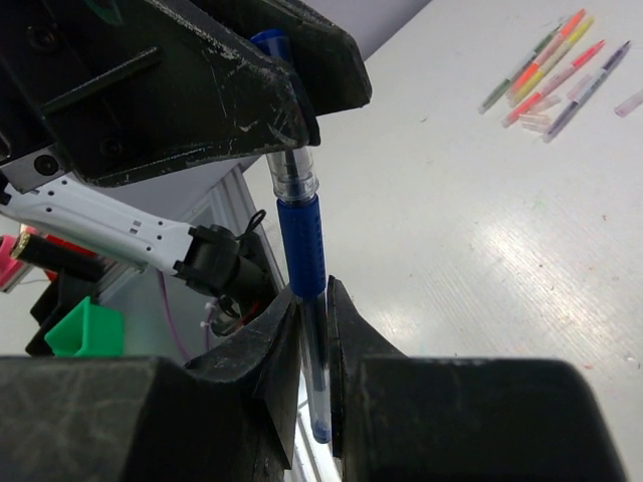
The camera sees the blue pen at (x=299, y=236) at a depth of 10.2cm.
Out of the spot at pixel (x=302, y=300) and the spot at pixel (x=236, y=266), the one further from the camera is the spot at pixel (x=236, y=266).
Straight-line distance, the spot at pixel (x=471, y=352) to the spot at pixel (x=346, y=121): 43.7cm.
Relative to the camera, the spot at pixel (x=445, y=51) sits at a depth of 61.4cm.
